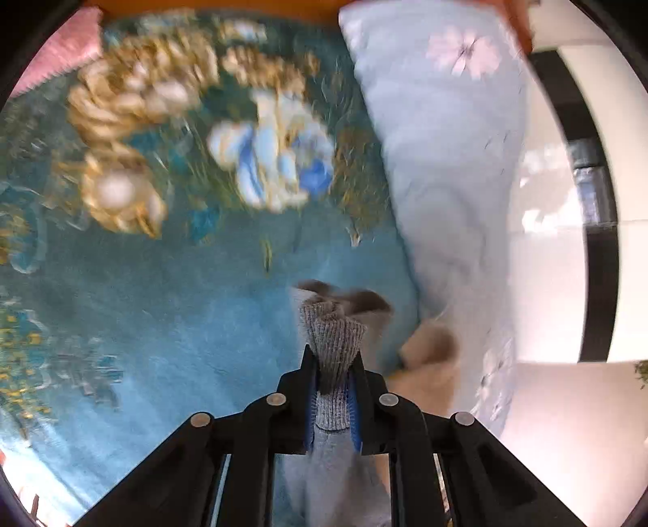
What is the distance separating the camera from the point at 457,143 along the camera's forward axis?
1.063ft

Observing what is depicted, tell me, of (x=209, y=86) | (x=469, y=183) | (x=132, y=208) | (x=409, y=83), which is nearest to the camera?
(x=132, y=208)

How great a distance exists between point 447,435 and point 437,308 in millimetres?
421

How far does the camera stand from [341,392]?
0.11 metres

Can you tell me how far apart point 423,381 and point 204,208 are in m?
0.36

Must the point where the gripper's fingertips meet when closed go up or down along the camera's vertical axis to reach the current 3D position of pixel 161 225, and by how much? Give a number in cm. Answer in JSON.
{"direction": "up", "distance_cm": 9.2}

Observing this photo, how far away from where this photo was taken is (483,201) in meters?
0.40

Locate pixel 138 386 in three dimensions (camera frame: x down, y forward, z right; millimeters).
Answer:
(104, 179, -187)

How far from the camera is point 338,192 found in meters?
0.35

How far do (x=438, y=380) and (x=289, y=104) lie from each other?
1.528 ft

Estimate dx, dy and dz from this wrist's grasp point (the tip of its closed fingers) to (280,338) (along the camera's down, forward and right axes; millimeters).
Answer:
(31, 156, -54)

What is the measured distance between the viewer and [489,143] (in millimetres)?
324

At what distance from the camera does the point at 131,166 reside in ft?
0.58

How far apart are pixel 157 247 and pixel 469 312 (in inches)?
23.03

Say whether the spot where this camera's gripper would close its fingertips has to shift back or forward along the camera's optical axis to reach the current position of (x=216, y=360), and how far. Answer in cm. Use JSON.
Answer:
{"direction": "forward", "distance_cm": 10.6}

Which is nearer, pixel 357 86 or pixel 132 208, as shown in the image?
pixel 132 208

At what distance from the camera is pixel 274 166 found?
0.28 meters

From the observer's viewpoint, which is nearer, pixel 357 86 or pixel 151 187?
pixel 151 187

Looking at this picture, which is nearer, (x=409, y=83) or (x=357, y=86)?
(x=409, y=83)

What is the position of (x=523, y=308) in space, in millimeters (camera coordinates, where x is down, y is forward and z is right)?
(151, 1119, 1154)

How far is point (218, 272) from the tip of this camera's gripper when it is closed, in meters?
0.17

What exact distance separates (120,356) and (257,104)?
1.121 feet

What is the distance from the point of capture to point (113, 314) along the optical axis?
171mm

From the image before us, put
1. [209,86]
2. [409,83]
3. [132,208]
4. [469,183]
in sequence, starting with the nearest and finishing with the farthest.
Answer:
1. [132,208]
2. [209,86]
3. [409,83]
4. [469,183]

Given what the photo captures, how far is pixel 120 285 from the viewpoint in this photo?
0.18 m

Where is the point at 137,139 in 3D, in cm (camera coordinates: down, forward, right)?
(-15.5, 17.6, -20.5)

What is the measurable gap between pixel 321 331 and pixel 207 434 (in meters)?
0.07
